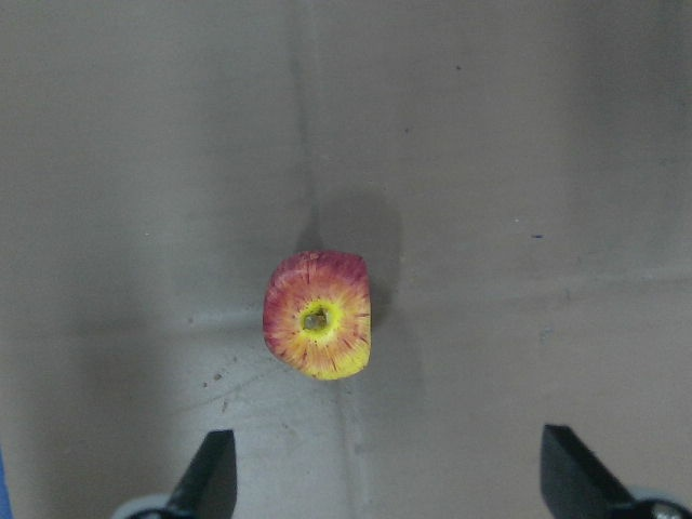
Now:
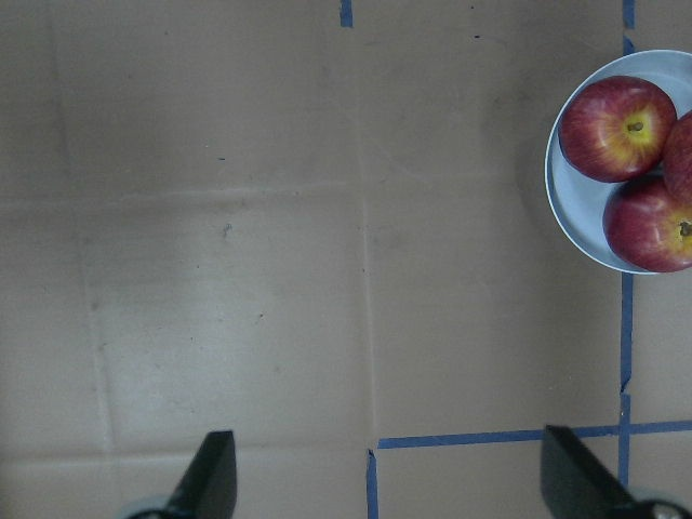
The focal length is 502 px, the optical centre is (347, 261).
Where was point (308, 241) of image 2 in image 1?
[661, 342]
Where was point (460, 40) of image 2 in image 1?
out of view
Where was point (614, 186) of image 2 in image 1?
out of view
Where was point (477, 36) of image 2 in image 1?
out of view
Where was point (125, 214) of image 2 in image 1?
[403, 320]
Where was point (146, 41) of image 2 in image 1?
[431, 82]
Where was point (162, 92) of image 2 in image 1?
[454, 150]
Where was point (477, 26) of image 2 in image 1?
out of view
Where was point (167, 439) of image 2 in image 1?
out of view
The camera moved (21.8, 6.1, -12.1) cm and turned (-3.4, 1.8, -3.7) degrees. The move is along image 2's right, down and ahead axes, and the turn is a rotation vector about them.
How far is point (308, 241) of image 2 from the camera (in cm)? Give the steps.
Same point in image 1: (661, 342)
Lens distortion: small
With the camera's turn undone = (661, 342) rotated by (3.4, -1.8, 3.7) degrees = (632, 329)
Shift in x = 632 − 308 = 324 px
Pixels from centre = 632 − 347 = 285 px
Depth = (focal length × move right − pixels from centre × move ahead) ÷ shift = (502 × 21.8 − 285 × (-12.1)) ÷ 324 = (10943.6 − (-3448.5)) ÷ 324 = 14392.1 ÷ 324 = 44.4 cm
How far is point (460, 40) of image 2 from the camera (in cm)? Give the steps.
Same point in image 1: out of view, so can't triangulate
Depth ≈ 42.0 cm
